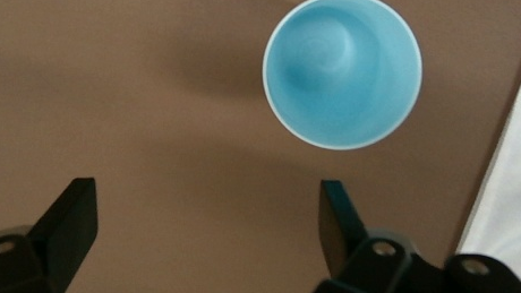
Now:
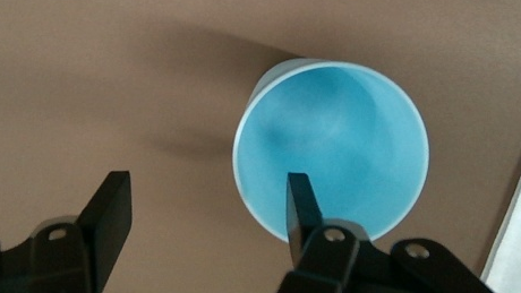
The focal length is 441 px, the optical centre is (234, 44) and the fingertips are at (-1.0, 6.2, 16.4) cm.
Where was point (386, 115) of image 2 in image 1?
[388, 50]
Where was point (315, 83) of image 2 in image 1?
[325, 23]
